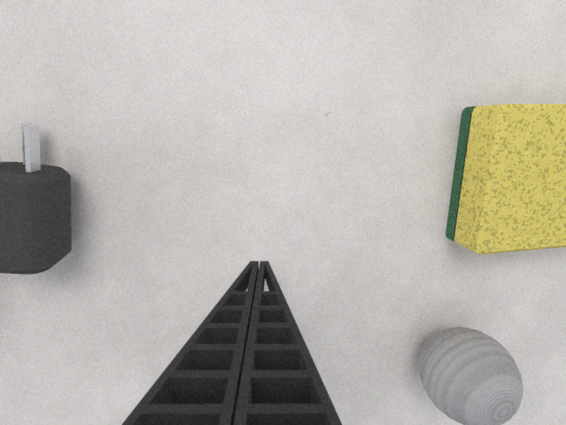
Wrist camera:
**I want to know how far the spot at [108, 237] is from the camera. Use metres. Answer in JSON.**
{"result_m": 0.143}

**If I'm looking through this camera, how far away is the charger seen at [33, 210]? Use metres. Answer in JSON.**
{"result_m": 0.111}

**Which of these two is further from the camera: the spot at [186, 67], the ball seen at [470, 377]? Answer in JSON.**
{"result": "ball seen at [470, 377]"}

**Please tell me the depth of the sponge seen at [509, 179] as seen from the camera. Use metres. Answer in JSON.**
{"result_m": 0.142}

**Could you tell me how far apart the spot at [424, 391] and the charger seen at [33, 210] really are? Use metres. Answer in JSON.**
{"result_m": 0.230}

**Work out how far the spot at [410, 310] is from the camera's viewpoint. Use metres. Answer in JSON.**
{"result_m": 0.183}

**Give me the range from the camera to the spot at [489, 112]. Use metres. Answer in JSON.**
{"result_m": 0.139}

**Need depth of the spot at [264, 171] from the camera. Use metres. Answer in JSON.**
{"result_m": 0.147}

